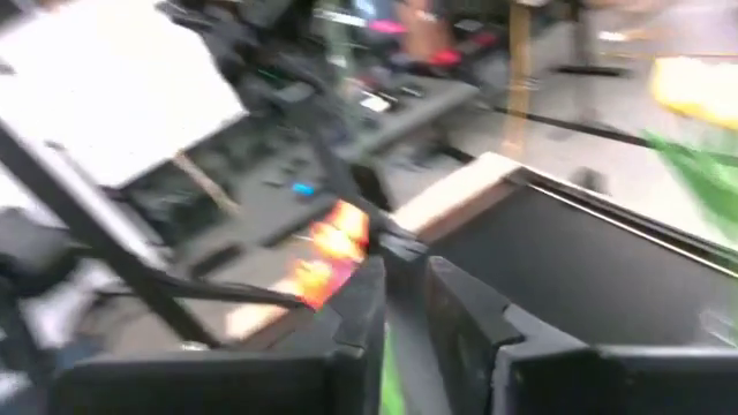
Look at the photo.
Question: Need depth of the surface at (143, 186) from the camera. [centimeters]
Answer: It's roughly 322.2 cm from the lens.

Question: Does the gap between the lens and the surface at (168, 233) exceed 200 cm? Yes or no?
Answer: Yes.

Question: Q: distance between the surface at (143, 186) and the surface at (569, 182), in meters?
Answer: Estimated: 3.460 m.

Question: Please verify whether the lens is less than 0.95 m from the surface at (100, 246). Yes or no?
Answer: Yes.

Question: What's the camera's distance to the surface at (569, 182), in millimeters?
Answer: The camera is 743 mm from the surface at (569, 182).

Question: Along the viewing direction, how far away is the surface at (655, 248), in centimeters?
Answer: The surface at (655, 248) sits about 56.5 cm away.

